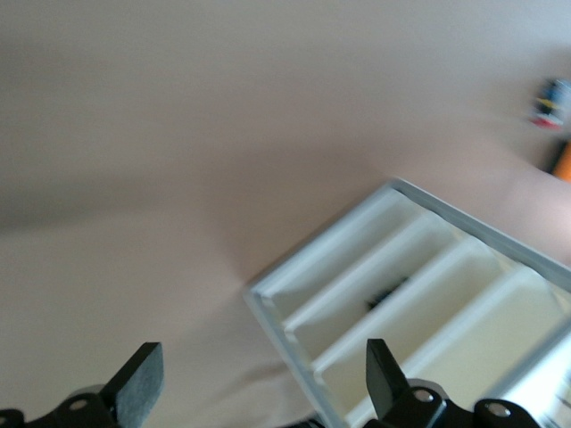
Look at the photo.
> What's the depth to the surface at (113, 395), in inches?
4.5 inches
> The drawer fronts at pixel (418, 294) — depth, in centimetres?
43.3 centimetres
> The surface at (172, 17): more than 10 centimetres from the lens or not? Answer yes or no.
yes
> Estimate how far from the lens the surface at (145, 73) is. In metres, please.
0.303 metres
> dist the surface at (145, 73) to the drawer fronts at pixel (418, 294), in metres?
0.389 metres
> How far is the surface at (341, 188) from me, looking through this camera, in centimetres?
49.0 centimetres
